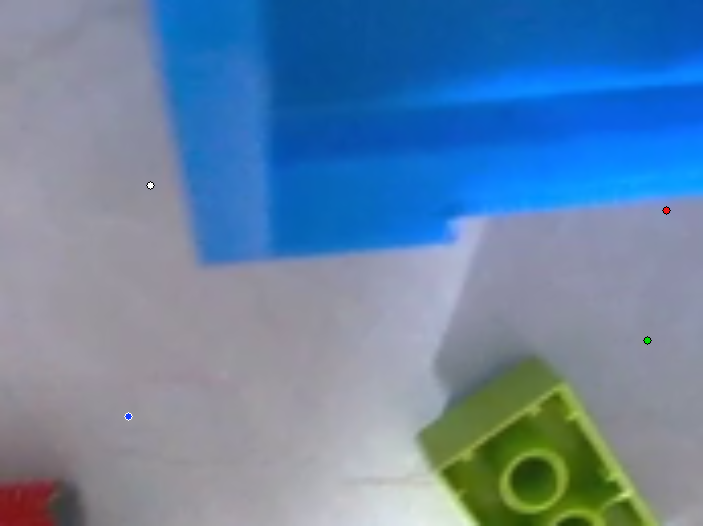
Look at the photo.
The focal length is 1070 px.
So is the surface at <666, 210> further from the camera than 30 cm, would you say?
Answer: nope
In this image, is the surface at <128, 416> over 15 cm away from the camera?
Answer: yep
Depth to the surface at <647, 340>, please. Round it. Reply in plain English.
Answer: Seen from the camera, the surface at <647, 340> lies at a depth of 24 cm.
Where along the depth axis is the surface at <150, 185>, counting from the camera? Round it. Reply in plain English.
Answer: The camera's distance to the surface at <150, 185> comes out to 21 cm.
